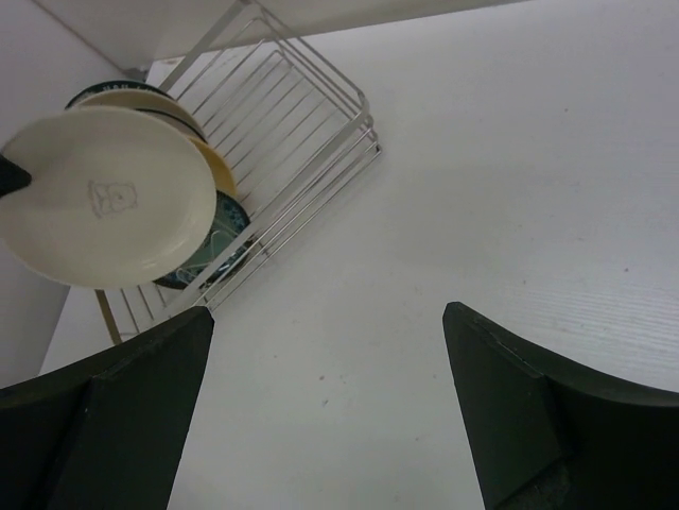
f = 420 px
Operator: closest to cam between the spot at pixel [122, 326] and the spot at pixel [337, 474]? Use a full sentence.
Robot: Between the spot at pixel [122, 326] and the spot at pixel [337, 474], the one that comes first in depth is the spot at pixel [337, 474].
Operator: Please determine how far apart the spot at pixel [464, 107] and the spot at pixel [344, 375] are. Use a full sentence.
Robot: Measured in 3D, the distance from the spot at pixel [464, 107] to the spot at pixel [344, 375] is 34 centimetres.
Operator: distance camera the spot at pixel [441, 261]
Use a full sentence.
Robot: Along the camera's viewing axis, the spot at pixel [441, 261] is 45 centimetres out.
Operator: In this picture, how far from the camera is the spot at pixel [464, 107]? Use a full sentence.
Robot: The photo places the spot at pixel [464, 107] at a depth of 50 centimetres.
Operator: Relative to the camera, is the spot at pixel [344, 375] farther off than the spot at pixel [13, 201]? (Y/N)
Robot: Y
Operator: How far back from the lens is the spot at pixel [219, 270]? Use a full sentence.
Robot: The distance from the camera to the spot at pixel [219, 270] is 52 centimetres.
